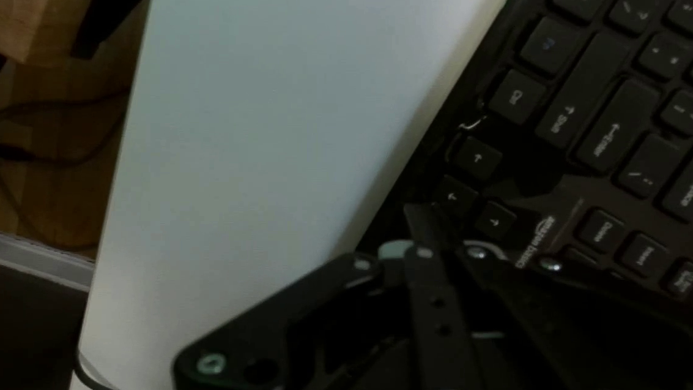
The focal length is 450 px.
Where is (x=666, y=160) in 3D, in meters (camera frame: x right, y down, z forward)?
(0.127, -0.014, 0.180)

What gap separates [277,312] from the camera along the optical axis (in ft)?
0.330

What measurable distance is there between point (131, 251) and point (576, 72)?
0.223m

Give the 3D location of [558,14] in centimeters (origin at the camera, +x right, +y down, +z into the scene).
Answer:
(8.6, -7.4, 18.3)

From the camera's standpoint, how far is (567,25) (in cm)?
18.3

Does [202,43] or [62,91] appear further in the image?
[62,91]

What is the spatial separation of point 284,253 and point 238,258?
0.023 m

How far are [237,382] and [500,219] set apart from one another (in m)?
0.140

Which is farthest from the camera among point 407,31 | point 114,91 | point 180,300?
point 114,91

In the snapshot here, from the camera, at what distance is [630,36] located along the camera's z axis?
179 millimetres

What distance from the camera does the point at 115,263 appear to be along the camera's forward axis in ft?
0.758

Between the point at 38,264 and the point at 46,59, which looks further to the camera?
the point at 38,264

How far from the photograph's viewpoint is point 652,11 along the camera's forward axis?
0.175 meters

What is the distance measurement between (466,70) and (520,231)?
7.2cm

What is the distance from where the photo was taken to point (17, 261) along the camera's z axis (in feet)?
3.408

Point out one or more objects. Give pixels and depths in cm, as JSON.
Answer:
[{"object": "keyboard", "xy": [602, 143], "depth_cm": 18.3}, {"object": "arrow keys", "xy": [475, 157], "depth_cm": 19.1}]

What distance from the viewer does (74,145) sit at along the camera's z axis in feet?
3.427

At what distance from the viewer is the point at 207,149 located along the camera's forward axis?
0.217 metres
